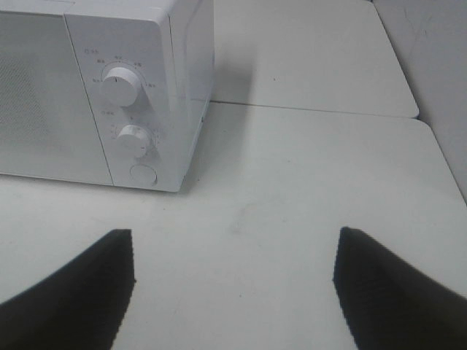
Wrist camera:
Seen from the gripper's frame, the fingertips reach the microwave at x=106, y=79 by moving 0.121 m left, 0.018 m up and 0.269 m forward.
